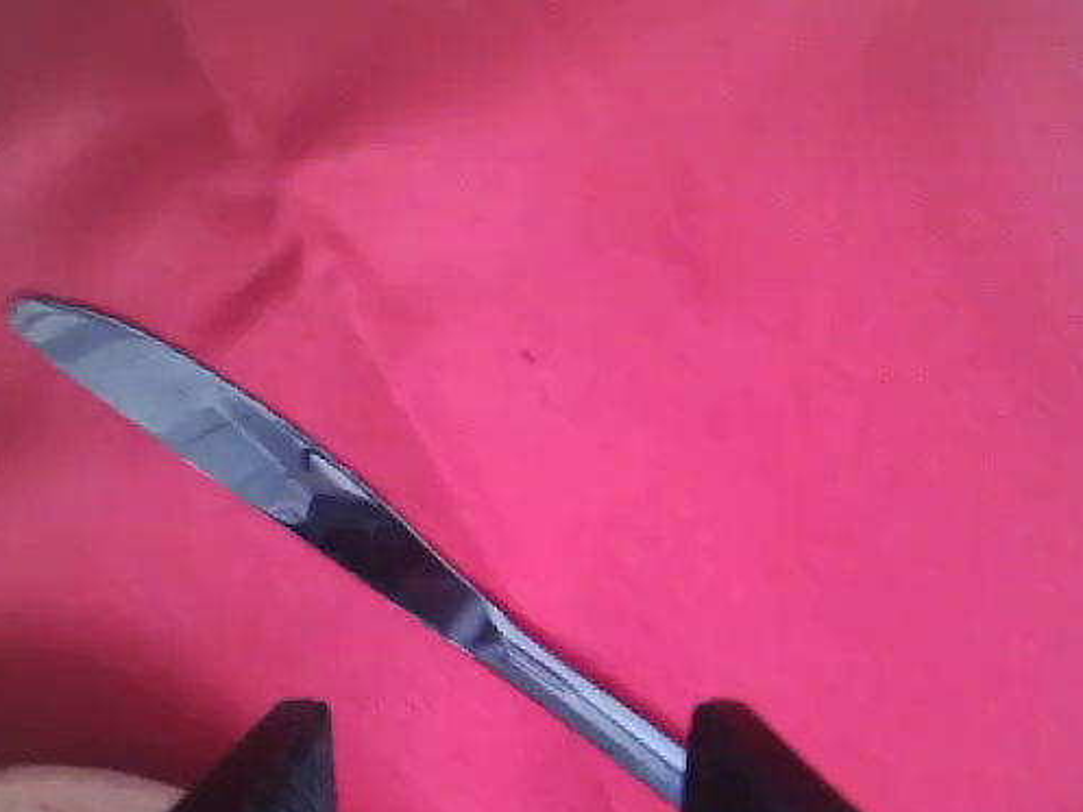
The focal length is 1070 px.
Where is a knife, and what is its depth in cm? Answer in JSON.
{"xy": [317, 510], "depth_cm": 20.7}
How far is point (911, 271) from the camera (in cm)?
21.2
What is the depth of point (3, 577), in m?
0.204
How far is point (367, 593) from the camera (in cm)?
21.0
